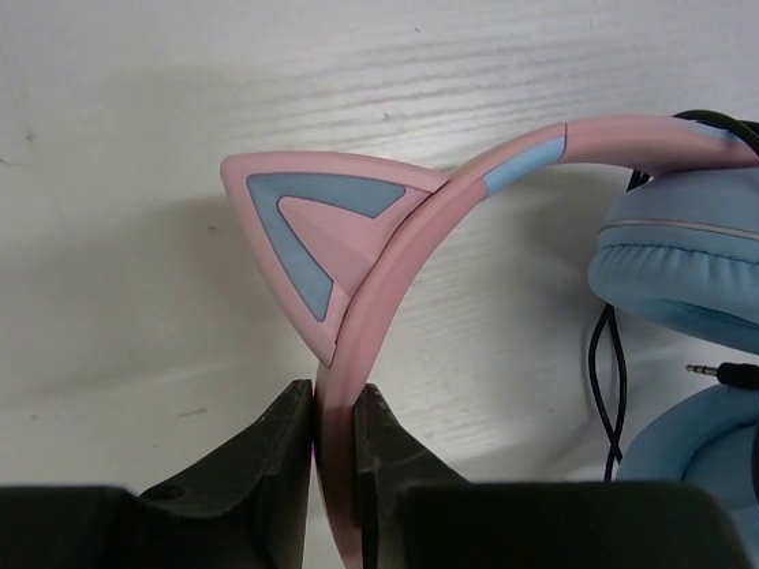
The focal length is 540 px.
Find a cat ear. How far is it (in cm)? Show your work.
Location: (320, 214)
Edge pixels: (223, 165), (374, 262)
Span in pixels = √((374 - 223)² + (262 - 165)²) = 179 px
Actual span ≈ 4.1 cm
Distance = focal length · actual span / span in pixels = 540 · 4.1 / 179 = 12.4 cm
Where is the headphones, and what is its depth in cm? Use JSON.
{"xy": [695, 258], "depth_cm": 13.6}
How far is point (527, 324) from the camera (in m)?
0.206
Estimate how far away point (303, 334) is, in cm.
12.6
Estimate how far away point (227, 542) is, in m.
0.050
